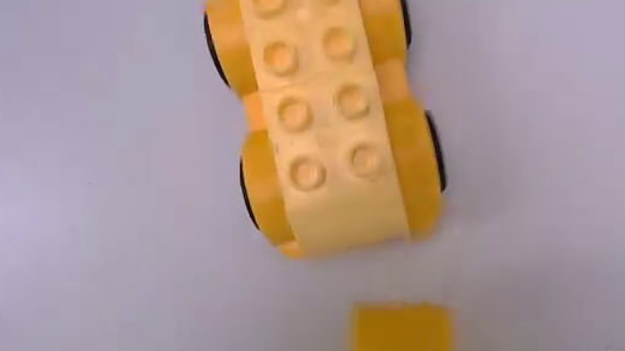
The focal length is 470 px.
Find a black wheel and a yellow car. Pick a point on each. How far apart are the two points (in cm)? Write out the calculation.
Black wheel: pixel (406, 14), depth ≈ 14.4 cm
Yellow car: pixel (308, 25), depth ≈ 12.5 cm
Offset in the image plane ≈ 3.0 cm
Depth offset = 14.4 − 12.5 = 1.9 cm
Straight-line distance = √(offset in the image plane² + depth offset²) = √(3.0² + 1.9²) = 3.6 cm
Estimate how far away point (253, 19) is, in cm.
12.6
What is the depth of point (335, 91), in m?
0.12
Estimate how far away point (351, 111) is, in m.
0.12
